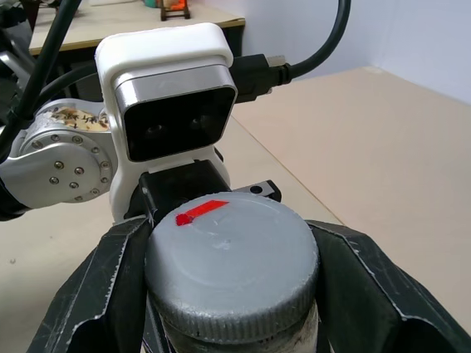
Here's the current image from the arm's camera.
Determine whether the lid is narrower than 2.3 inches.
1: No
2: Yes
2
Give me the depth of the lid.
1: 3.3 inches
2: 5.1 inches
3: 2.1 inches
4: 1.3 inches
1
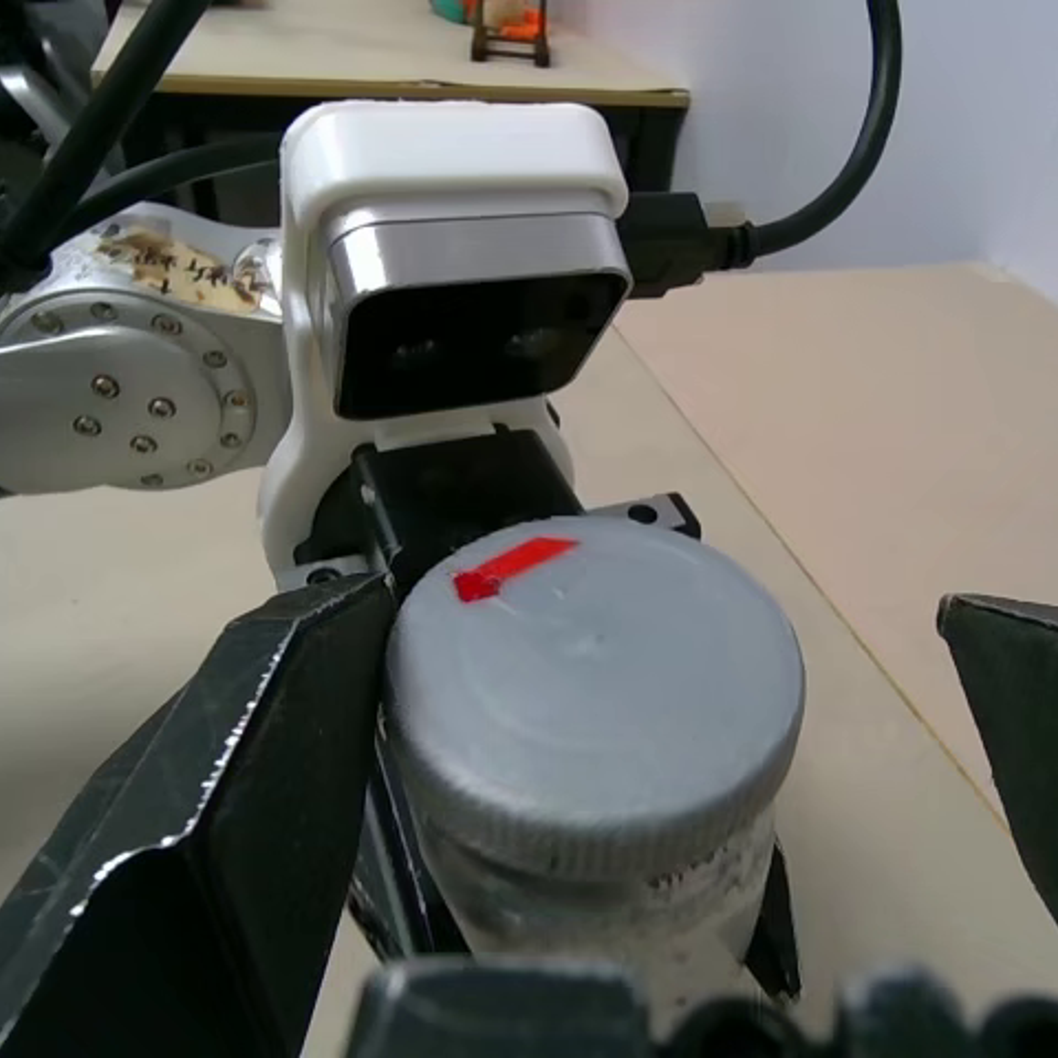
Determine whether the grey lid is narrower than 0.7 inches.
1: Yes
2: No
2
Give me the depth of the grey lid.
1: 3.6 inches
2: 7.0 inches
1
